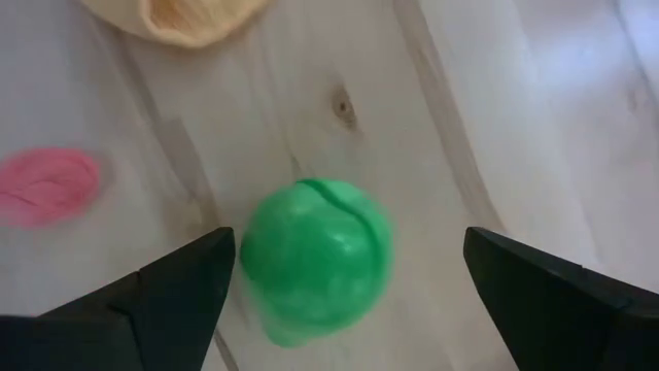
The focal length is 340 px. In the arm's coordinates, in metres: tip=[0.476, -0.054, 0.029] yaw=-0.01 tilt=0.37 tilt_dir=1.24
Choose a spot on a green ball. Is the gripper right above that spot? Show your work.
Green ball: at (316, 254)
Where the gripper would land: (360, 241)
Gap right in the image: about -0.015 m
Gap up in the image: about -0.002 m
Image right, in the arm's axes = (cos(yaw), sin(yaw)) = (cos(-0.01), sin(-0.01)) = (1.000, -0.010)
Image up, in the arm's axes = (-sin(yaw), cos(yaw)) = (0.010, 1.000)
Move = gap right * image right + gap up * image up = -0.015 * (1.000, -0.010) + (-0.002) * (0.010, 1.000) = (-0.015, -0.002) m
New position = tip + move = (0.476, -0.054) + (-0.015, -0.002) = (0.461, -0.056) m
Distance to move = sqrt((-0.015)^2 + (-0.002)^2) = 0.015 m
Lined up (within 0.02 m)? 0.015 < 0.02, so yes
